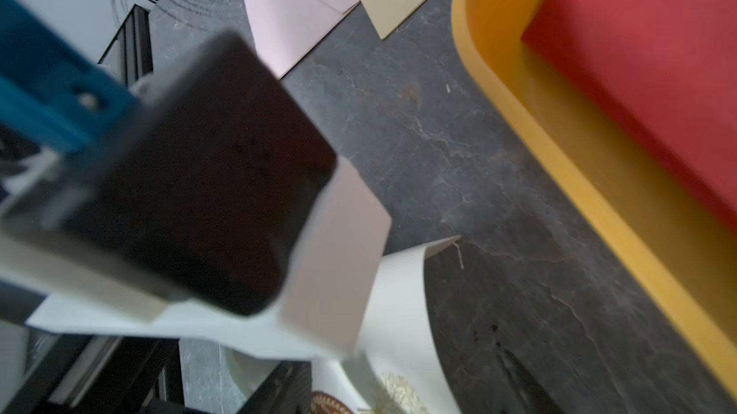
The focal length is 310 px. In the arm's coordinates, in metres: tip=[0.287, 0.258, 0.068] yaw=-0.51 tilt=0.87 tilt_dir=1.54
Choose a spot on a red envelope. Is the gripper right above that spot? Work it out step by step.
Red envelope: pixel (703, 62)
Spot straight below the gripper: (463, 339)
Offset right in the image ≈ 0.097 m
Offset up in the image ≈ 0.090 m
Image right, in the arm's axes = (cos(yaw), sin(yaw)) = (cos(-0.51), sin(-0.51)) = (0.873, -0.488)
Image up, in the arm's axes = (-sin(yaw), cos(yaw)) = (0.488, 0.873)
Move = offset right × image right + offset up × image up = 0.097 × (0.873, -0.488) + 0.090 × (0.488, 0.873) = (0.129, 0.031) m
Target = tip + move = (0.287, 0.258) + (0.129, 0.031) = (0.416, 0.289) m
Length of the move = √(0.129² + 0.031²) = 0.133 m
Lined up (within 0.02 m)? 0.133 ≥ 0.02, so no
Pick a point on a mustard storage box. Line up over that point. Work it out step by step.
Mustard storage box: pixel (584, 203)
Spot straight below the gripper: (463, 339)
Offset right in the image ≈ 0.054 m
Offset up in the image ≈ 0.042 m
Image right, in the arm's axes = (cos(yaw), sin(yaw)) = (cos(-0.51), sin(-0.51)) = (0.873, -0.488)
Image up, in the arm's axes = (-sin(yaw), cos(yaw)) = (0.488, 0.873)
Move = offset right × image right + offset up × image up = 0.054 × (0.873, -0.488) + 0.042 × (0.488, 0.873) = (0.068, 0.010) m
Target = tip + move = (0.287, 0.258) + (0.068, 0.010) = (0.355, 0.268) m
Length of the move = √(0.068² + 0.010²) = 0.069 m
Lined up before moving (within 0.02 m)? 0.069 ≥ 0.02, so no
